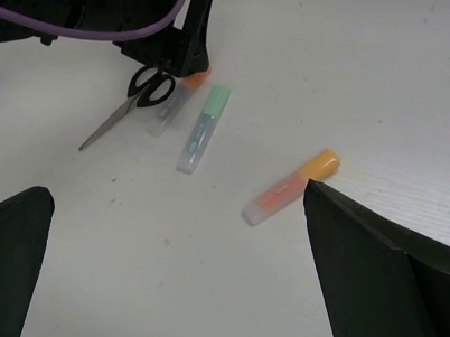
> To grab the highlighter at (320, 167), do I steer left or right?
right
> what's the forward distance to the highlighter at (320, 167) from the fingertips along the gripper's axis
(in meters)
about 0.202 m
